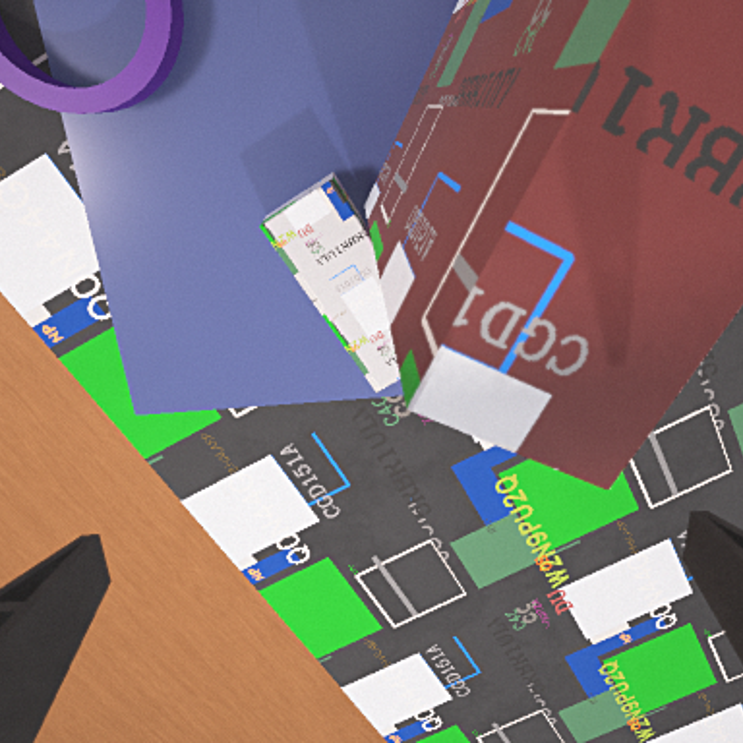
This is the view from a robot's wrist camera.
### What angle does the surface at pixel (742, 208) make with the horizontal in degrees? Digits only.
0

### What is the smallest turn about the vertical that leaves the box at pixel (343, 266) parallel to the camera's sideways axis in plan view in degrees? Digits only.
58

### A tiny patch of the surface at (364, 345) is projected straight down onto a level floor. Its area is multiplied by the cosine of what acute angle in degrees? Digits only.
0

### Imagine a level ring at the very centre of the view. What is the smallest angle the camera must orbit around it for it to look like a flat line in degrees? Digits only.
66

